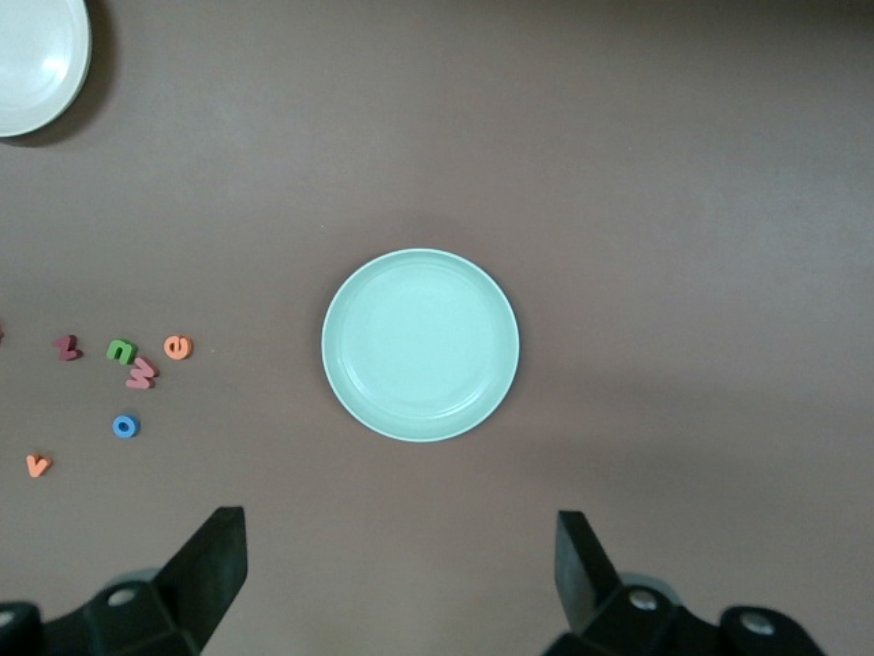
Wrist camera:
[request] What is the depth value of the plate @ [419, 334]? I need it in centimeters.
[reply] 55.0 cm
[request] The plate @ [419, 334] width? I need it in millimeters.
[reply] 199 mm
